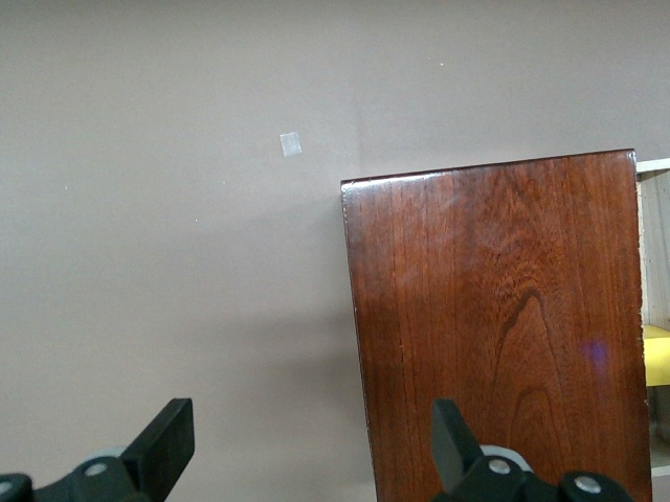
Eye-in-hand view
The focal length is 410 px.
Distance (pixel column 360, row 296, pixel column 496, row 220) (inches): 5.3
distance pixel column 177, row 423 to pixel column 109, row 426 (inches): 22.1
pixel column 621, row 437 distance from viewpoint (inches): 14.5
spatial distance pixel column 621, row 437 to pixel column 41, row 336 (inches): 28.1
